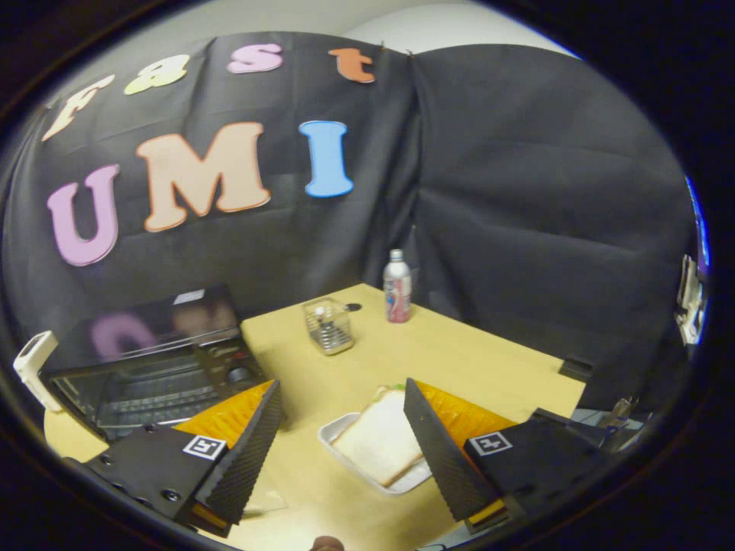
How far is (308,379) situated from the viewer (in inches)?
15.43

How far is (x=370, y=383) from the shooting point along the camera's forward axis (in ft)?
1.246

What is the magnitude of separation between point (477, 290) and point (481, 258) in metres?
0.145

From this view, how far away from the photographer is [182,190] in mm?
493

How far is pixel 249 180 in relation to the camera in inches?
23.94

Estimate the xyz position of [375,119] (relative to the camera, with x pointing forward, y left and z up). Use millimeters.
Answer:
(786, -45, 685)

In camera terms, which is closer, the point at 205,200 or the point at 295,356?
the point at 295,356

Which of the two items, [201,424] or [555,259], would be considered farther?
[555,259]

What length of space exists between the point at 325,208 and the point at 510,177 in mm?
622

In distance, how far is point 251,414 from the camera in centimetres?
9.1

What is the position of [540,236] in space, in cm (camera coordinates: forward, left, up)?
(64.1, -54.2, 14.6)

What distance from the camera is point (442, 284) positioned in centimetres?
103.8

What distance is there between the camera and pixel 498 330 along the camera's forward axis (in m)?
0.852

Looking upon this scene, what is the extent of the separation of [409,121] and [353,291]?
0.829 meters

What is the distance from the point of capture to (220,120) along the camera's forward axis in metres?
0.488

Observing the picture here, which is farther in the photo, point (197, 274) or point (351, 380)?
point (197, 274)

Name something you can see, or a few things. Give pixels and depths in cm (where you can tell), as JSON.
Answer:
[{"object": "black toaster oven", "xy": [158, 367]}, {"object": "white tray", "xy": [337, 426], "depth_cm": 24.9}, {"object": "white handle", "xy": [34, 366]}, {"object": "light wooden table", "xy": [464, 360], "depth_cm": 41.7}]

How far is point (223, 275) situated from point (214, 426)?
25.91 inches
